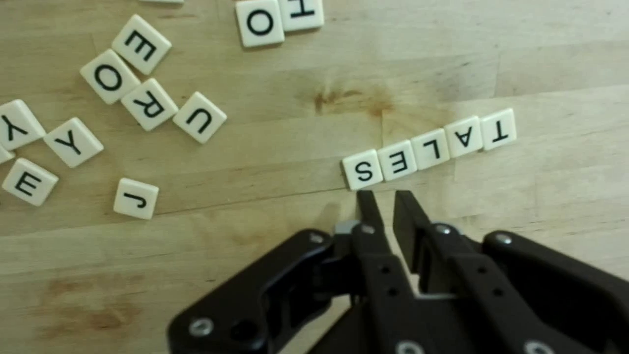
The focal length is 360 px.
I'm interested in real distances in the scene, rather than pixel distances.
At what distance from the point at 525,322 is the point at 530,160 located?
15.9cm

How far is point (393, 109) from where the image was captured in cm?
18.6

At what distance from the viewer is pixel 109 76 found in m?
0.161

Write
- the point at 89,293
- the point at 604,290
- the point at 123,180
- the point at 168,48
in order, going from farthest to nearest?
the point at 89,293, the point at 123,180, the point at 168,48, the point at 604,290

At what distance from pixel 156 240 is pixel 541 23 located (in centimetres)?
22.9

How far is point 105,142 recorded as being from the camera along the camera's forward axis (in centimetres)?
17.5

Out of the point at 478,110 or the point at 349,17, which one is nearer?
the point at 349,17

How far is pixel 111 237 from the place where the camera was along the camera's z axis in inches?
7.68

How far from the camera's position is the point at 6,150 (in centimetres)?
16.8

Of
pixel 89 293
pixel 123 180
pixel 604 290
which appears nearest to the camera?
pixel 604 290

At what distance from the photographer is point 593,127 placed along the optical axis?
0.204 meters

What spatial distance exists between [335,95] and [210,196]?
3.34 inches

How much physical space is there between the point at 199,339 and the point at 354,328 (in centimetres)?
3.5

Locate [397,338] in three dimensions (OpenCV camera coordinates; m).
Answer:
(0.016, 0.032, 0.071)

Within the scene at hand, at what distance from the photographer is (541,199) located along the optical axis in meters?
0.218

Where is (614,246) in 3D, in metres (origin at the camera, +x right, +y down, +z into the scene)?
(0.196, 0.045, 0.239)

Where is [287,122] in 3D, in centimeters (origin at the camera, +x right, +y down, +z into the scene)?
(-1.5, -2.8, 18.2)

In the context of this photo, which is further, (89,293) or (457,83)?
(89,293)

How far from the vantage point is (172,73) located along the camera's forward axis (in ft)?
0.548

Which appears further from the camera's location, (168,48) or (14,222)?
(14,222)

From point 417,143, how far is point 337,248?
0.092 m

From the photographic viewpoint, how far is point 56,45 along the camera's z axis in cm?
15.7

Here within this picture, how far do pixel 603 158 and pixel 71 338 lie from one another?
0.333m
